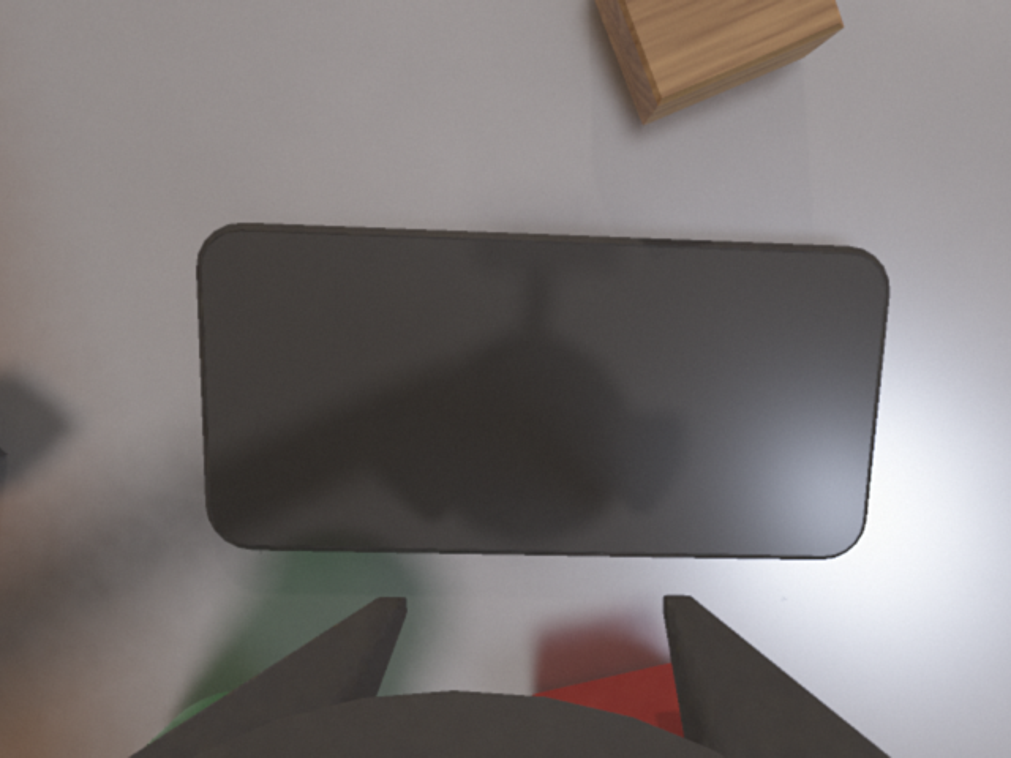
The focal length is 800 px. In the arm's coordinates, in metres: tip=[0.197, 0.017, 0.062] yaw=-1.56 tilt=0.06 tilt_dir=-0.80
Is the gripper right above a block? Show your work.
Block: pixel (708, 45)
Spot straight below the gripper: (536, 549)
Offset right in the picture ≈ 0.034 m
Offset up in the picture ≈ 0.106 m
Picture right, in the arm's axes = (cos(yaw), sin(yaw)) = (cos(-1.56), sin(-1.56)) = (0.011, -1.000)
Picture up, in the arm's axes = (-sin(yaw), cos(yaw)) = (1.000, 0.011)
Move = offset right * picture right + offset up * picture up = 0.034 * (0.011, -1.000) + 0.106 * (1.000, 0.011) = (0.106, -0.033) m
Goal = tip + move = (0.197, 0.017) + (0.106, -0.033) = (0.303, -0.016) m
Length of the move = sqrt(0.106^2 + (-0.033)^2) = 0.111 m
Lined up (within 0.02 m)? 0.111 >= 0.02, so no
